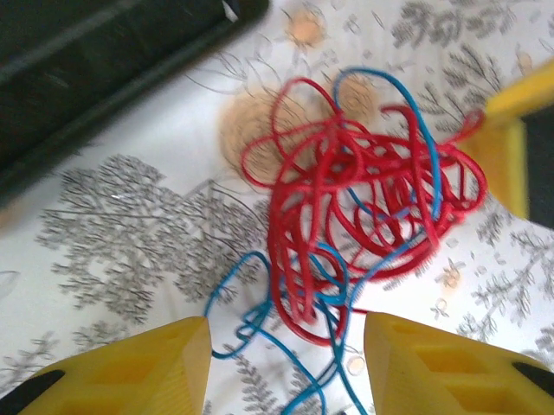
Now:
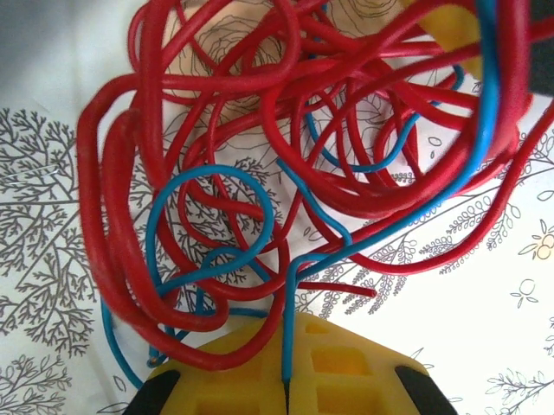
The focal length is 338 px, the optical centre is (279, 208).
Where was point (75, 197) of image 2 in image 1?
[154, 215]
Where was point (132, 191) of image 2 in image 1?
[191, 215]
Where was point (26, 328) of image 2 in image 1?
[108, 302]
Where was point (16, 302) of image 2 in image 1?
[104, 282]
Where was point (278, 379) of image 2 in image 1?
on the gripper
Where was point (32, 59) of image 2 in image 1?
[142, 127]
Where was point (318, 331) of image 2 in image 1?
on the gripper
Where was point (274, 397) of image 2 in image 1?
on the gripper
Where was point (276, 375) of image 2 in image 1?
on the gripper
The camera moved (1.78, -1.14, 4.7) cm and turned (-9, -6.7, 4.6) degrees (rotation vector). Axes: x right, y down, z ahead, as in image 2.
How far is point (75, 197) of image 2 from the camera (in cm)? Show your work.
In image 1: (154, 215)
Lens distortion: small
Without the rotation = (154, 215) rotated by (9, 6.7, -4.6) degrees = (195, 171)
Shift in x = 195 - 75 = 120 px
Pixels from centre = 195 - 279 = -84 px
Depth = (focal length * move right - pixels from centre * move ahead) / shift = (338 * 1.78 - (-84) * 4.7) / 120 = (601.64 - (-394.8)) / 120 = 996.44 / 120 = 8.3 cm
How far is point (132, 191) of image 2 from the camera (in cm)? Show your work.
In image 1: (191, 215)
Lens distortion: small
Without the rotation = (191, 215) rotated by (9, 6.7, -4.6) degrees = (230, 167)
Shift in x = 230 - 132 = 98 px
Pixels from centre = 230 - 279 = -49 px
Depth = (focal length * move right - pixels from centre * move ahead) / shift = (338 * 1.78 - (-49) * 4.7) / 98 = (601.64 - (-230.3)) / 98 = 831.94 / 98 = 8.5 cm
